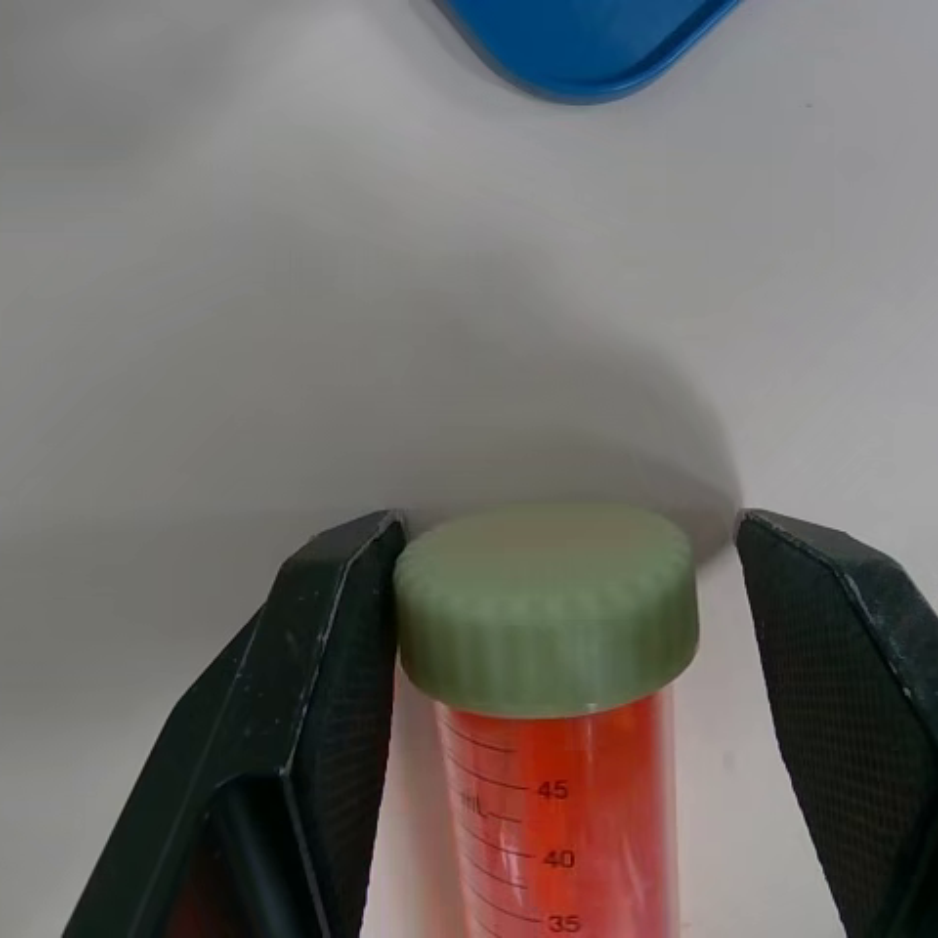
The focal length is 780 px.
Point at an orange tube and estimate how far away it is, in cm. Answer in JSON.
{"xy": [561, 802], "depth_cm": 8.9}
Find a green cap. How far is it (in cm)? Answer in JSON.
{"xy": [538, 610], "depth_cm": 8.1}
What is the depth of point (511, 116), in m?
0.095
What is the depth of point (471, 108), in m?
0.095
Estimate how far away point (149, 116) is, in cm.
9.3
